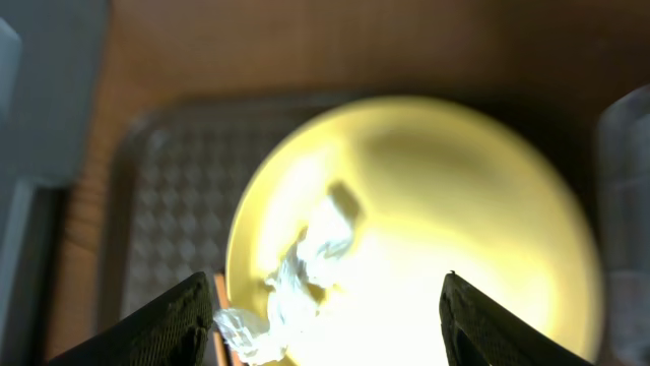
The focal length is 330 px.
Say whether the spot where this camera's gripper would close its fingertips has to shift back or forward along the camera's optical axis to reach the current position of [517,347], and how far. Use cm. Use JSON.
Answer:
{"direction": "back", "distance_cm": 3.3}

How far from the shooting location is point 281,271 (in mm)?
195

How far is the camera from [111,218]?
25.2 centimetres

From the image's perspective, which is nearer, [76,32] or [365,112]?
[365,112]

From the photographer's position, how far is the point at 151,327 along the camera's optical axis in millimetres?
73

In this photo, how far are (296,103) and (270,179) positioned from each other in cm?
5.7

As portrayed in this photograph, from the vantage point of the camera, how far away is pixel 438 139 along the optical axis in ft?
0.633

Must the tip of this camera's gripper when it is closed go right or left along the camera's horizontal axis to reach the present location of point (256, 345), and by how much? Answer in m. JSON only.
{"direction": "left", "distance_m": 0.037}

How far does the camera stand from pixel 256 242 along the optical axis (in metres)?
0.207

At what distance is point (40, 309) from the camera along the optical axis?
249 millimetres

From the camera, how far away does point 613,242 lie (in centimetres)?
16.9

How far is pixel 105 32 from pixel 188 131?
0.132 metres

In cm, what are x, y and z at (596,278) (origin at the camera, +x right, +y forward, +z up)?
(14.1, 16.7, -4.9)

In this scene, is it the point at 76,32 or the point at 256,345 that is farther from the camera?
the point at 76,32

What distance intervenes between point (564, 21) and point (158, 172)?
11.39 inches

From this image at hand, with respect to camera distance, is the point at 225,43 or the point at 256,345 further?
the point at 225,43

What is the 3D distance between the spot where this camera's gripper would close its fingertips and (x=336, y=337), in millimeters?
118

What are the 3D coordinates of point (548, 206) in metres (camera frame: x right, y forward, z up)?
(0.115, 0.165, -0.013)

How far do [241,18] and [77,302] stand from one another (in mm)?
252

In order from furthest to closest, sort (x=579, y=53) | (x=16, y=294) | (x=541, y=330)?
(x=16, y=294) > (x=579, y=53) > (x=541, y=330)

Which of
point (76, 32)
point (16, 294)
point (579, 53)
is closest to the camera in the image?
point (579, 53)

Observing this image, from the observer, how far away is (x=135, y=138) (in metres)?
0.259

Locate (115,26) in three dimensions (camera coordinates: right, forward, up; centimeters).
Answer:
(-18.1, 28.6, 13.5)

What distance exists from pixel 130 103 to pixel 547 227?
0.303 metres

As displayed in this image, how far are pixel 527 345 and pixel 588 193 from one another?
16.2cm

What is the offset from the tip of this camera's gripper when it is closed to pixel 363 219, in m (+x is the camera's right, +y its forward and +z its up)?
(0.025, 0.107, 0.012)

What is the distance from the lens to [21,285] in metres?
0.232
